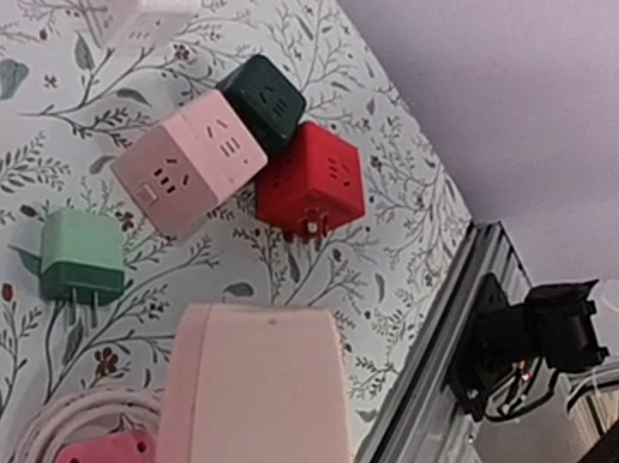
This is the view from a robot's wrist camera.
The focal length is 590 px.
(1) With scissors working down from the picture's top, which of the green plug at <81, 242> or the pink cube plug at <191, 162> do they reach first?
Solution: The pink cube plug
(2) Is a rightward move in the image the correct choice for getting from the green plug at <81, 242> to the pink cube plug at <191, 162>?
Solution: Yes
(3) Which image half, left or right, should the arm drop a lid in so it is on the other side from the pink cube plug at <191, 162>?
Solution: Right
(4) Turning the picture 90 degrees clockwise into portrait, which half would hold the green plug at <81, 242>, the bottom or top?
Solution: Top
